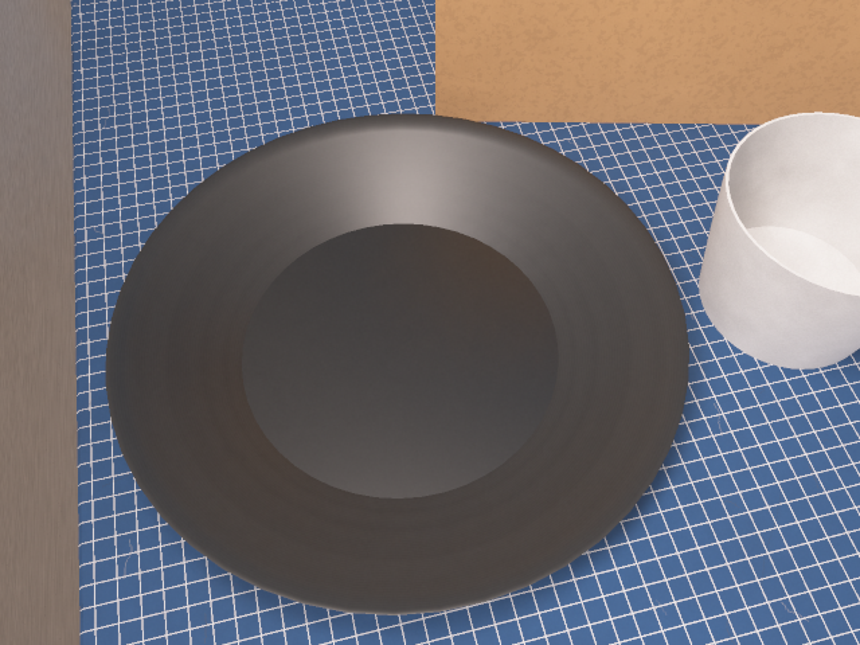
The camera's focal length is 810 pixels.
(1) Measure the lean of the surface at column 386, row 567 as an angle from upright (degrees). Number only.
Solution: 63
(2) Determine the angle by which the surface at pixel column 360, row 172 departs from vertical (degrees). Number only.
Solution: 63
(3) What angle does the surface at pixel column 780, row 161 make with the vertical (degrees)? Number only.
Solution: 7
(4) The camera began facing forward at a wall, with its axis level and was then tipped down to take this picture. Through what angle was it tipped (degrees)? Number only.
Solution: 58
